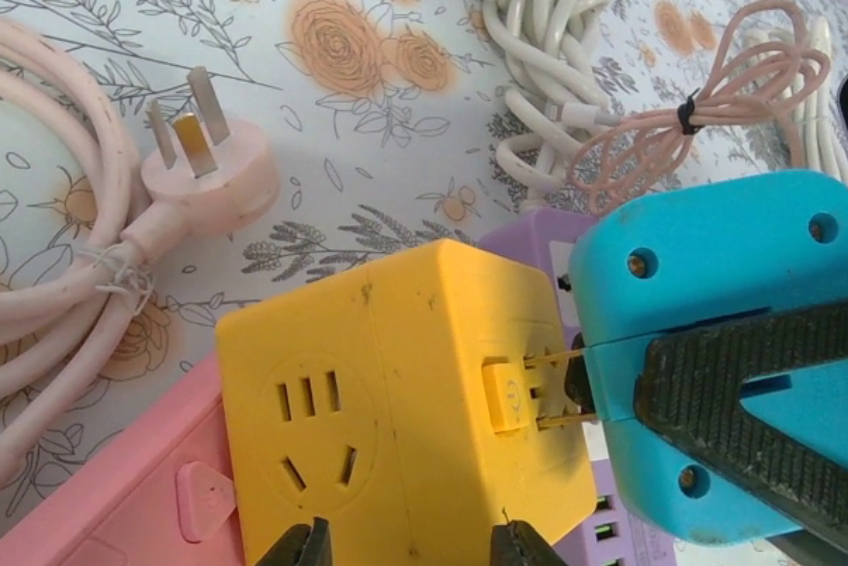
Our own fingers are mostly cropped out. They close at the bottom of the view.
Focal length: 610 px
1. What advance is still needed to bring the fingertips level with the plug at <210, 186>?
Still 90 millimetres.
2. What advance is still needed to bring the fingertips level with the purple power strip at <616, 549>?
Still 91 millimetres.
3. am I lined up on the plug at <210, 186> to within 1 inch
no
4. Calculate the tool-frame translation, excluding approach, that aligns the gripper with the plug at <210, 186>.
The gripper should go 53 millimetres to the left and 39 millimetres up.
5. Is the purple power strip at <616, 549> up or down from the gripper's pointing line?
It's down.
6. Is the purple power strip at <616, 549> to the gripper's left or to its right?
The answer is right.
